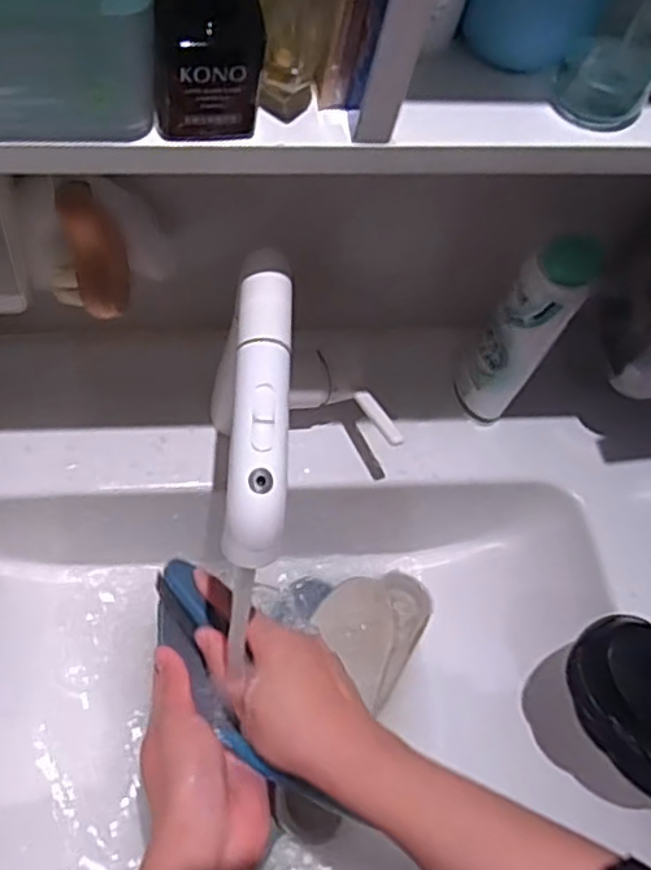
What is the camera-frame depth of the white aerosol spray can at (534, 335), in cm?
53.0
